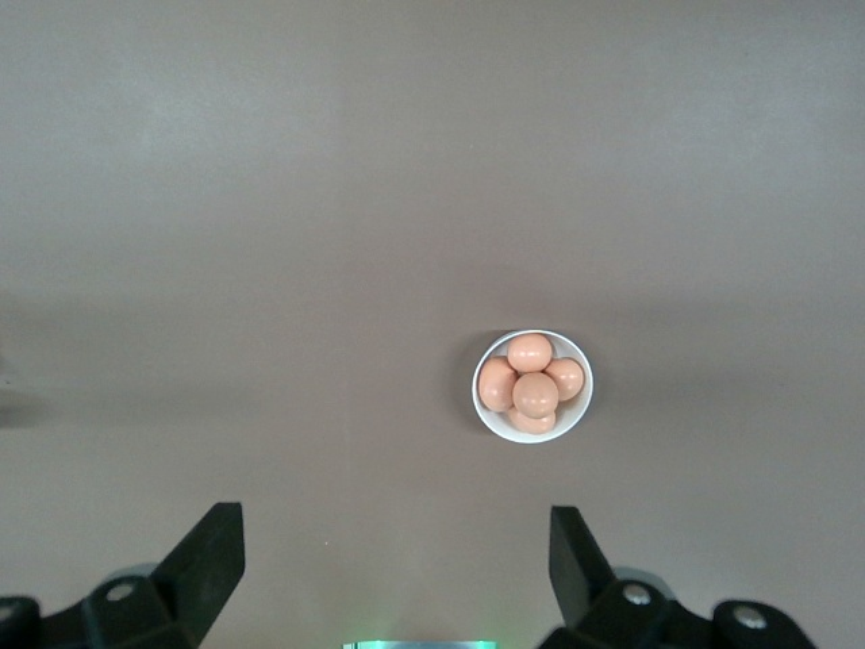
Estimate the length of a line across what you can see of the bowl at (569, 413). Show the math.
True size ≈ 12.0 cm
Edge pixels: (472, 386), (592, 386)
Size in the image = 592 - 472 = 120 px
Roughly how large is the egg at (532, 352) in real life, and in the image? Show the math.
True size ≈ 4.3 cm
Edge pixels: (507, 355), (551, 350)
Size in the image = √((551 - 507)² + (355 - 350)²) = 44 px
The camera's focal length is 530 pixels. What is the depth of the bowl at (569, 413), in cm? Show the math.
Distance from the camera = focal length · true size / size in the image = 530 · 12.0 / 120 = 53.0 cm
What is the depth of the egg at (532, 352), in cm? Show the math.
Distance from the camera = focal length · true size / size in the image = 530 · 4.3 / 44 = 51.8 cm
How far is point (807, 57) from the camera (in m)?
0.478
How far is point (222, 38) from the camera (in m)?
0.474
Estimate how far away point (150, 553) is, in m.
0.611
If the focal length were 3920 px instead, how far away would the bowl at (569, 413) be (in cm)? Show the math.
Distance from the camera = focal length · true size / size in the image = 3920 · 12.0 / 120 = 392.0 cm
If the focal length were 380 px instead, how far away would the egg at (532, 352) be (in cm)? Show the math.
Distance from the camera = focal length · true size / size in the image = 380 · 4.3 / 44 = 37.1 cm
